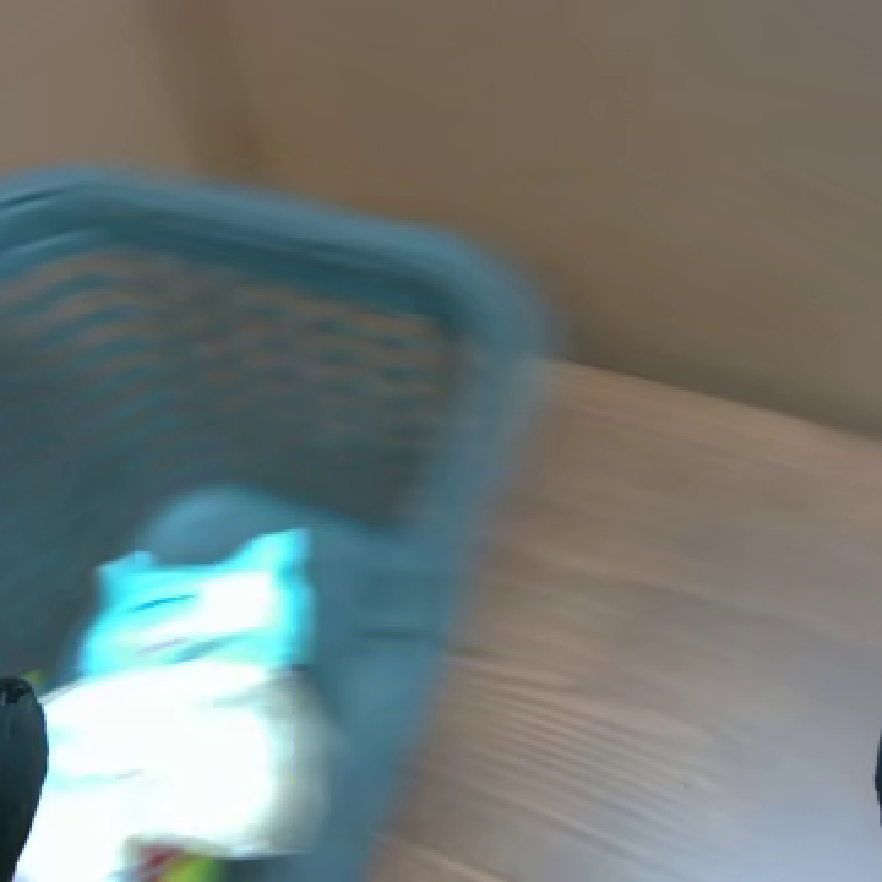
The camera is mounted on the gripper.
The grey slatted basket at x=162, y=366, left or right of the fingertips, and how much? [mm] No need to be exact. 175 millimetres to the left
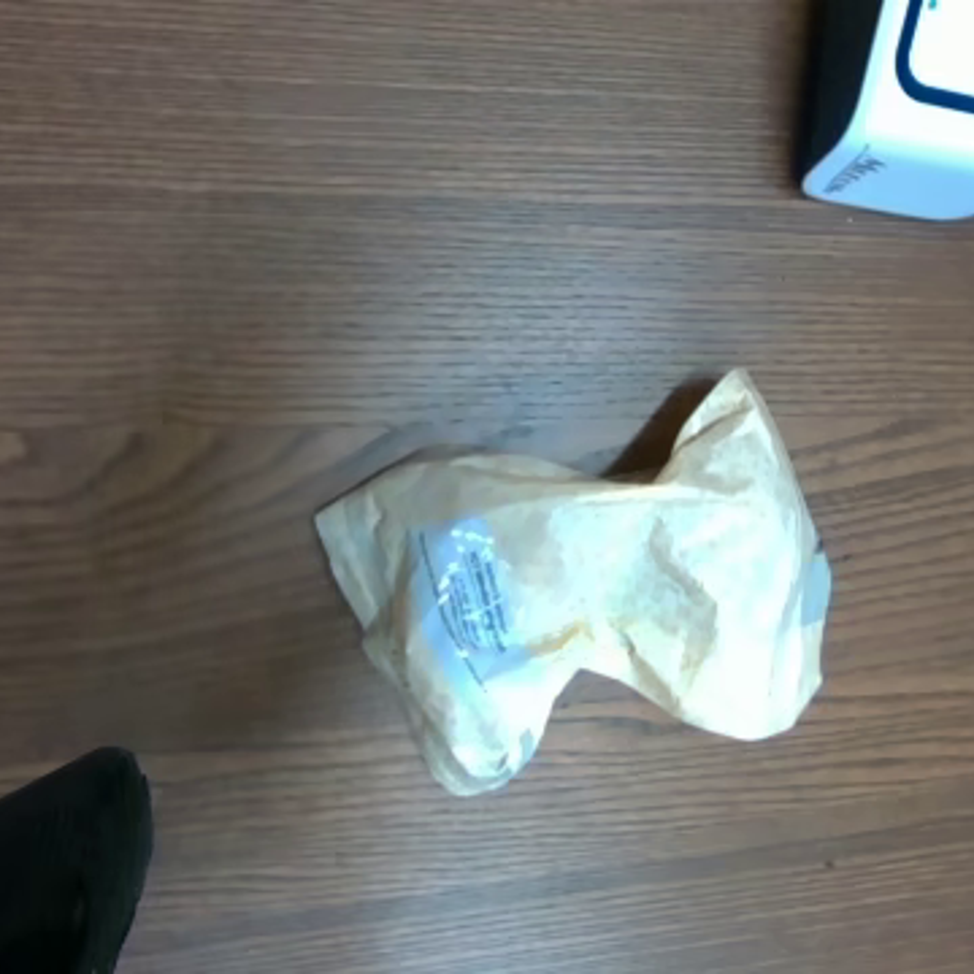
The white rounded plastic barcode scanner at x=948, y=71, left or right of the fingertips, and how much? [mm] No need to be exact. 130 millimetres to the right
